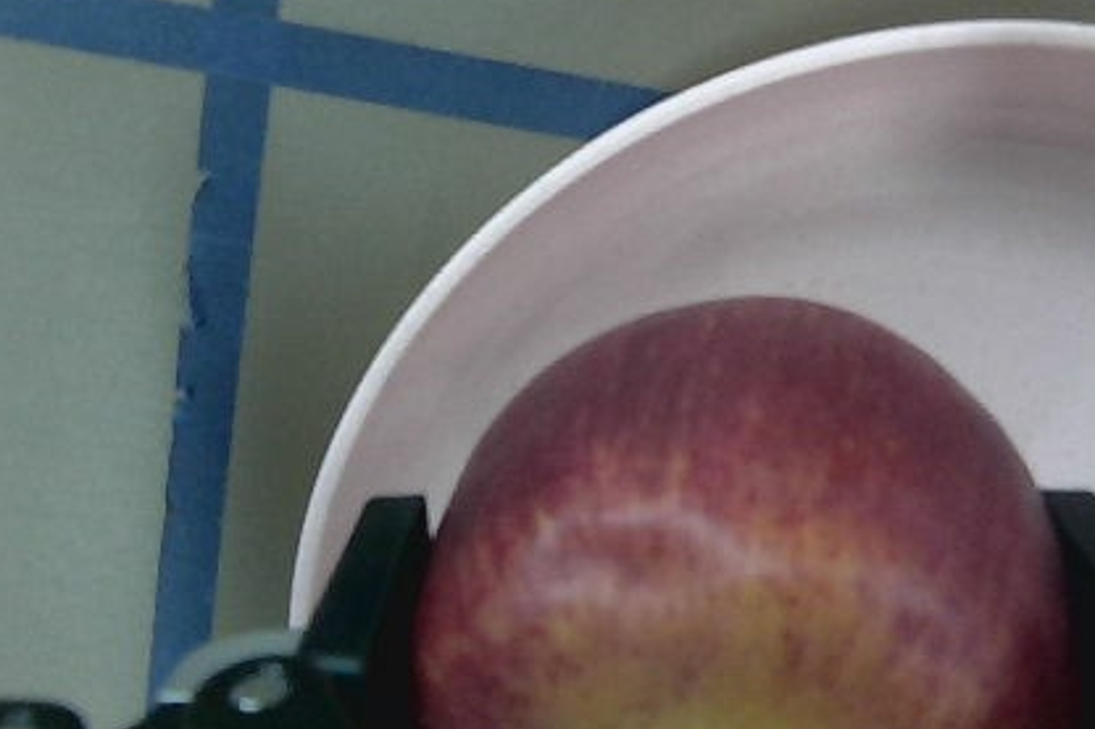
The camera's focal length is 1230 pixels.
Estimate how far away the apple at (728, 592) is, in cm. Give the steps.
Actual size ≈ 6.6 cm
Opposite edges: (425, 592), (1062, 592)
Size in the image = 1062 - 425 = 637 px
Depth = focal length · actual size / size in the image = 1230 · 6.6 / 637 = 12.7 cm
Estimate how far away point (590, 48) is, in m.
0.183
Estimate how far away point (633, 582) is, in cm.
12.3
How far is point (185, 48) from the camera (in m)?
0.183
